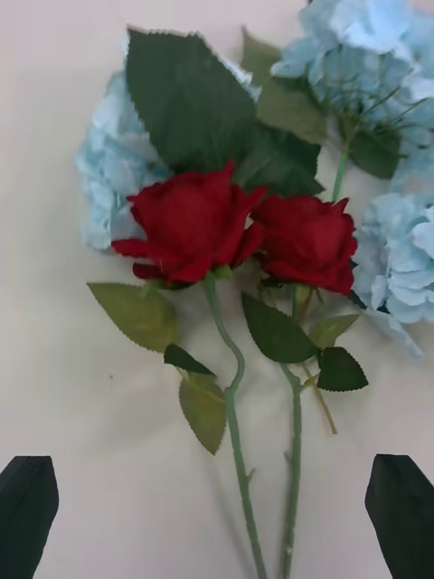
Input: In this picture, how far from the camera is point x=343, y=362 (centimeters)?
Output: 23.8 centimeters
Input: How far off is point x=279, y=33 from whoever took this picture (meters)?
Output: 0.338 meters
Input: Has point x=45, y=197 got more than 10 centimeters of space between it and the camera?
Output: yes
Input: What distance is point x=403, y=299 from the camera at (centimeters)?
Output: 24.2 centimeters
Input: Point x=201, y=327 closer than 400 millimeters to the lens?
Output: yes
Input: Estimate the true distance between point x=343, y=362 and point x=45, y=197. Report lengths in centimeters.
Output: 23.7 centimeters
